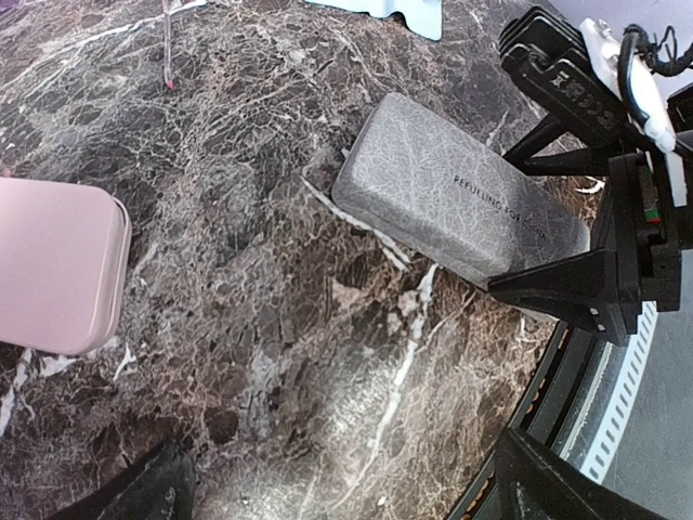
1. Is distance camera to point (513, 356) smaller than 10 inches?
Yes
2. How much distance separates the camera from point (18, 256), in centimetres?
Maybe 11.0 centimetres.
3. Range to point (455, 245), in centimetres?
Its depth is about 17.0 centimetres.
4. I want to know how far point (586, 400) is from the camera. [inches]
Somewhere near 8.4 inches.
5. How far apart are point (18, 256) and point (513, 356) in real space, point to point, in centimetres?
Estimated: 25.8 centimetres.
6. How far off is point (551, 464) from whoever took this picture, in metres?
About 0.067 metres from the camera.
